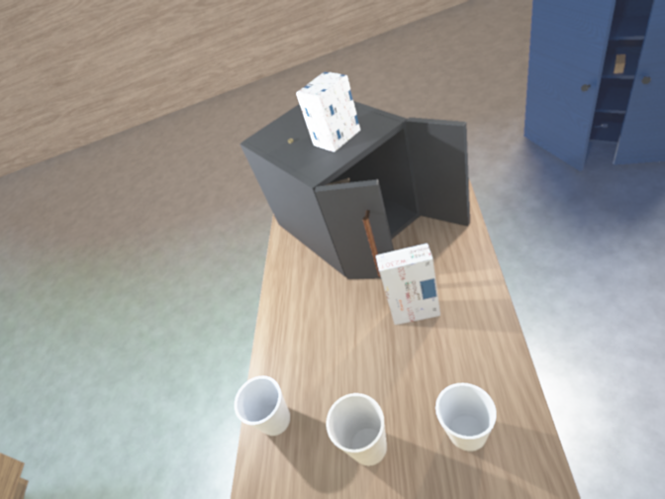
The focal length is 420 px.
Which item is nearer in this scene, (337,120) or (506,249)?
(337,120)

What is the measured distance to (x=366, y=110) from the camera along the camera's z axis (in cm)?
95.1

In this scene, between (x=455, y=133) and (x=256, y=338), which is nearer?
(x=455, y=133)

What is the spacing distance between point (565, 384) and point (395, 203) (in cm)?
82.9

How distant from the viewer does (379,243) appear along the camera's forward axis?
88.2cm

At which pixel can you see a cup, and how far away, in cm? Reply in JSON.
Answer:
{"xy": [261, 405], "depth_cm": 81.0}

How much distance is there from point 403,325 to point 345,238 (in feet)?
0.699

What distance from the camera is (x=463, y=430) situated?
28.06 inches

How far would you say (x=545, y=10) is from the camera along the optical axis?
68.65 inches

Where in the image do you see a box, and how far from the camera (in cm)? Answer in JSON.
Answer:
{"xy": [329, 110], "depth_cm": 81.8}

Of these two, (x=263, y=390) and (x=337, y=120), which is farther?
(x=337, y=120)

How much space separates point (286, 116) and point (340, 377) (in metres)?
0.625

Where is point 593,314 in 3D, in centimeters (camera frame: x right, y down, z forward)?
(88.8, 22.2, 151.5)

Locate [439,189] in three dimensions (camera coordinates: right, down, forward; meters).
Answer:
(0.240, -0.134, 0.971)

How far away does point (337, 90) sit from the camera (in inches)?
32.09

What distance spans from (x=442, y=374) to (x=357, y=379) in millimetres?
157

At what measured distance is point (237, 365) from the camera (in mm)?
1727

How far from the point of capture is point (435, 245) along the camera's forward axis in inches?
39.38

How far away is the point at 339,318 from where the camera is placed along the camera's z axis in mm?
928
